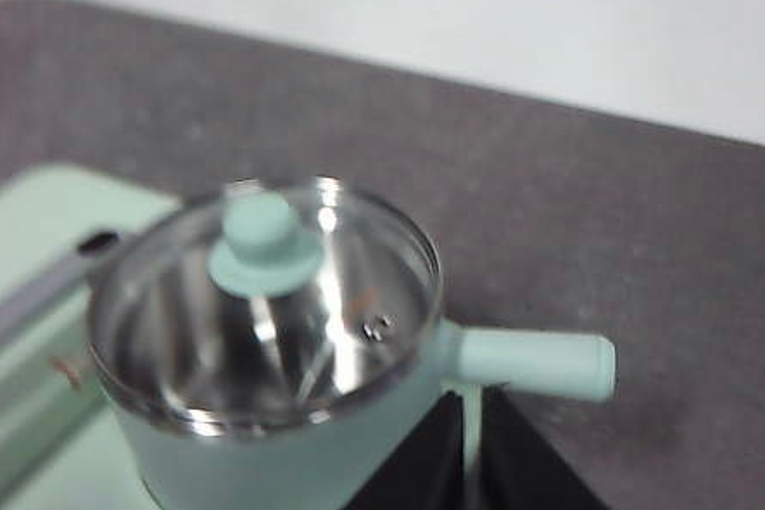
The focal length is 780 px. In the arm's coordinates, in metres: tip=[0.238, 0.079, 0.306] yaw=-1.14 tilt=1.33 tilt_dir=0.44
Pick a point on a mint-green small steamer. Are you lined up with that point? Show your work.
Mint-green small steamer: at (271, 336)
Going straight down, the gripper lands: below the image
Error right in the image ≈ -0.100 m
Error up in the image ≈ 0.203 m
Image right, in the arm's axes = (cos(yaw), sin(yaw)) = (cos(-1.14), sin(-1.14)) = (0.418, -0.909)
Image up, in the arm's axes = (-sin(yaw), cos(yaw)) = (0.909, 0.418)
Move = error right × image right + error up × image up = -0.100 × (0.418, -0.909) + 0.203 × (0.909, 0.418) = (0.143, 0.176) m
New position = tip + move = (0.238, 0.079) + (0.143, 0.176) = (0.381, 0.255) m
Length of the move = √(0.143² + 0.176²) = 0.227 m
Lined up (within 0.02 m)? 0.227 ≥ 0.02, so no
